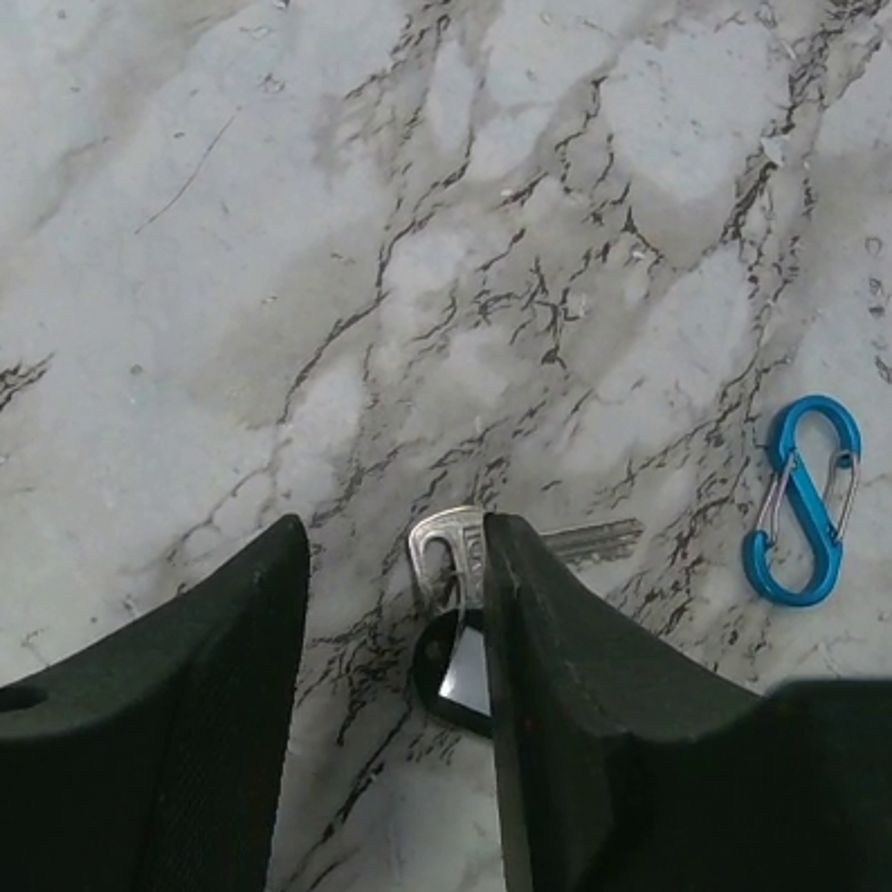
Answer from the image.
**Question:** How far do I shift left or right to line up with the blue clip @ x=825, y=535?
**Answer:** 96 mm right

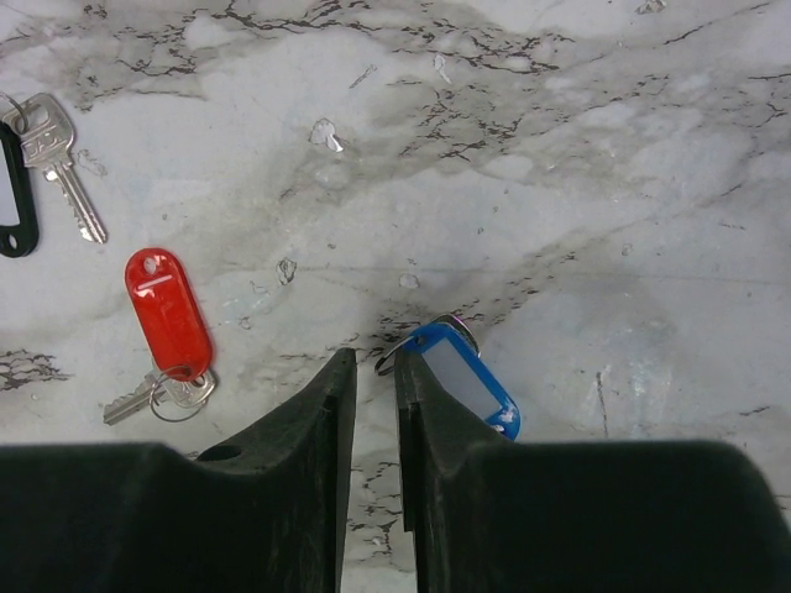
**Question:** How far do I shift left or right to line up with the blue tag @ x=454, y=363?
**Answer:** 25 mm right

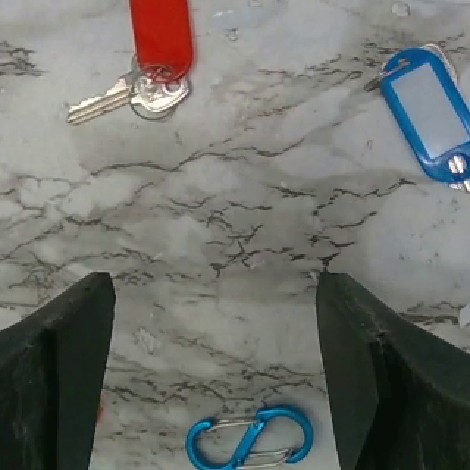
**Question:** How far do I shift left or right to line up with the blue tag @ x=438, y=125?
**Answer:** 75 mm right

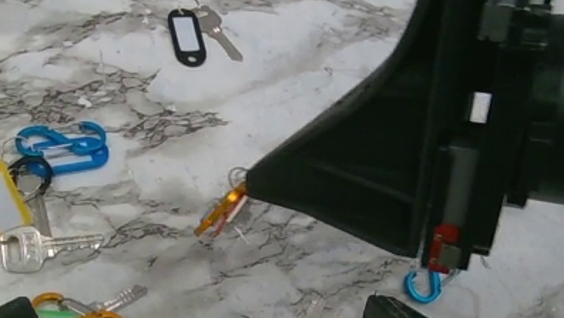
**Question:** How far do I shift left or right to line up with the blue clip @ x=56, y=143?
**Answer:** 91 mm left

